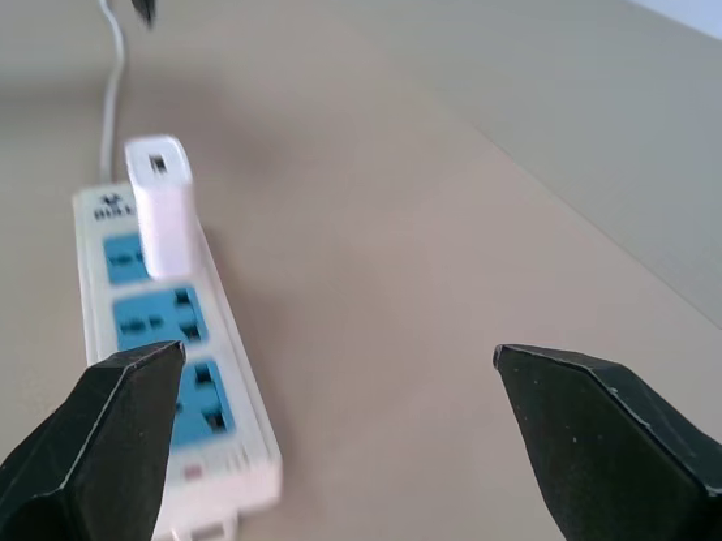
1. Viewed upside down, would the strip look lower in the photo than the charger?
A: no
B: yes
A: no
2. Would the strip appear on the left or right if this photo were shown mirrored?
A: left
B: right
B: right
